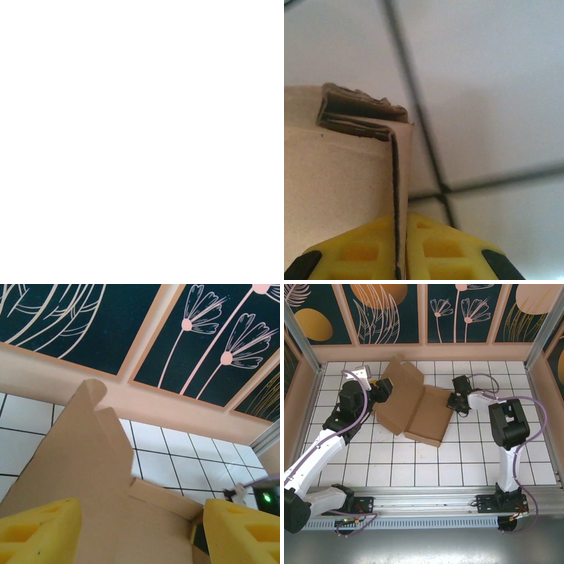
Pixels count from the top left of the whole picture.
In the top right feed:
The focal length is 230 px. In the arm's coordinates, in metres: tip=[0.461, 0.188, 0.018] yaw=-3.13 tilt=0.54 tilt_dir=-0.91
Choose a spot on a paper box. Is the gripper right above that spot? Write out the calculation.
Paper box: at (296, 186)
Where the gripper would land: (402, 225)
Offset right in the picture ≈ -0.052 m
Offset up in the picture ≈ 0.014 m
Picture right, in the arm's axes = (cos(yaw), sin(yaw)) = (cos(-3.13), sin(-3.13)) = (-1.000, -0.012)
Picture up, in the arm's axes = (-sin(yaw), cos(yaw)) = (0.012, -1.000)
Move = offset right × picture right + offset up × picture up = -0.052 × (-1.000, -0.012) + 0.014 × (0.012, -1.000) = (0.052, -0.013) m
Target = tip + move = (0.461, 0.188) + (0.052, -0.013) = (0.513, 0.175) m
Distance to move = √(0.052² + (-0.013)²) = 0.054 m
Lined up (within 0.02 m)? 0.054 ≥ 0.02, so no
